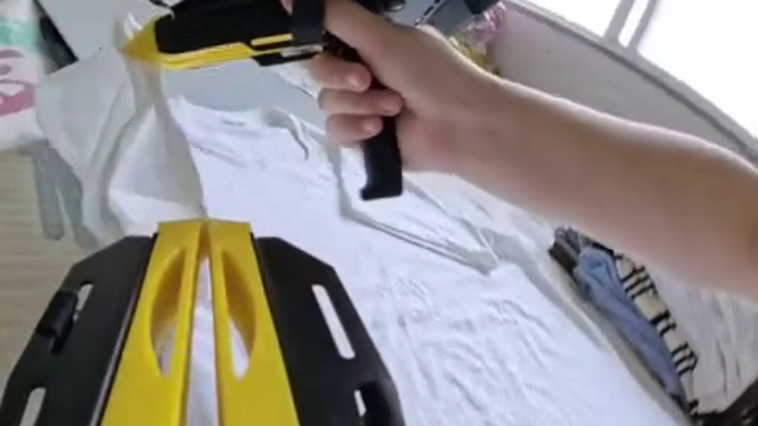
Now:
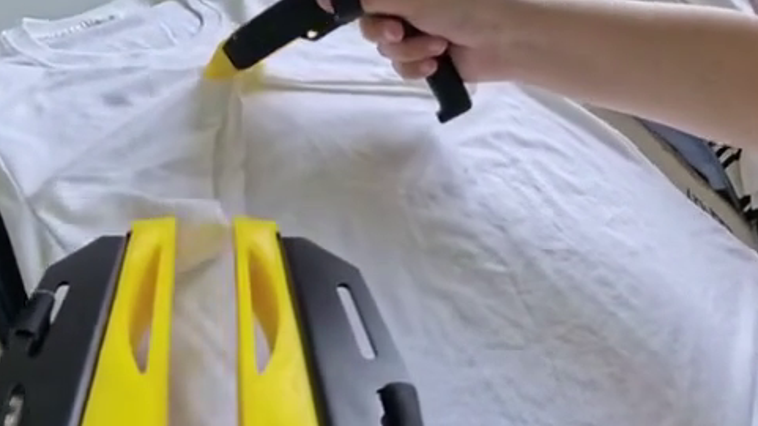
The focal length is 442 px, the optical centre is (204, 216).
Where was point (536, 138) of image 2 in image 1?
[533, 315]
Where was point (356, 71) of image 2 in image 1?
[416, 231]
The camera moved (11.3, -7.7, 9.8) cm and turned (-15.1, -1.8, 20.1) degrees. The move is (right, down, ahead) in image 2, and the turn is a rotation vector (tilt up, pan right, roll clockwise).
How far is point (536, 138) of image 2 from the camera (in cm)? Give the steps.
Same point in image 1: (533, 315)
Lens distortion: too large to triangulate
Depth ≈ 38.8 cm
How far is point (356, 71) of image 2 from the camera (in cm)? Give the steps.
Same point in image 1: (416, 231)
Lens distortion: too large to triangulate
Depth ≈ 44.4 cm
